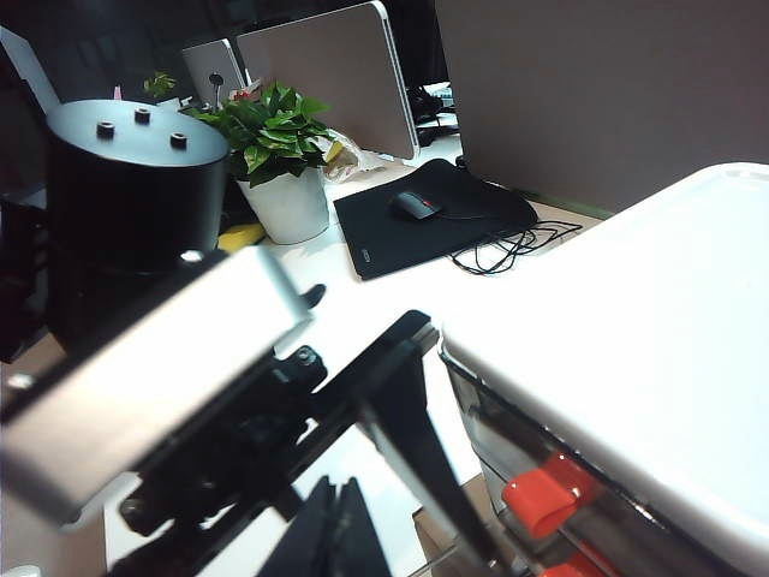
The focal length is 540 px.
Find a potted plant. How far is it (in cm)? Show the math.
Position in the image: (270, 131)
Edges: (239, 183), (326, 128)
Size in the image = √((326 − 239)² + (183 − 128)²) = 103 px
Physical size ≈ 17.8 cm
Distance = focal length × physical size ÷ size in the image = 540 × 17.8 ÷ 103 = 93.3 cm
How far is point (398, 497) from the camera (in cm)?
45.1
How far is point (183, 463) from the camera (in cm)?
18.2
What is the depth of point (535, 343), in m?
0.173
